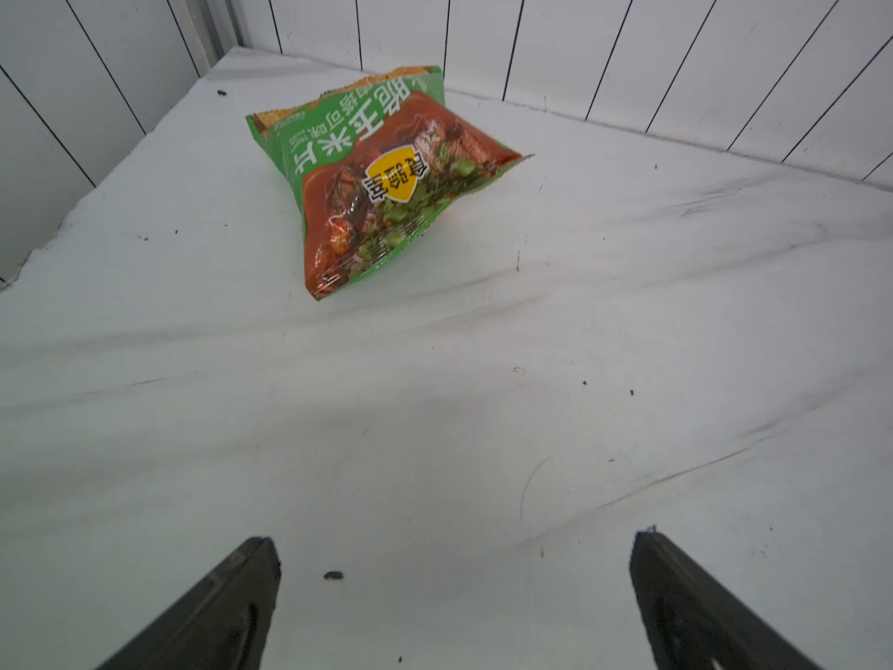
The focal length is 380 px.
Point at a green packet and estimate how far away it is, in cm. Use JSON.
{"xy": [375, 154], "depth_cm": 17.6}
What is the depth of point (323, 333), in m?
0.190
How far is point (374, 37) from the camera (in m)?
0.345
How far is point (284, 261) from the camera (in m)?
0.209
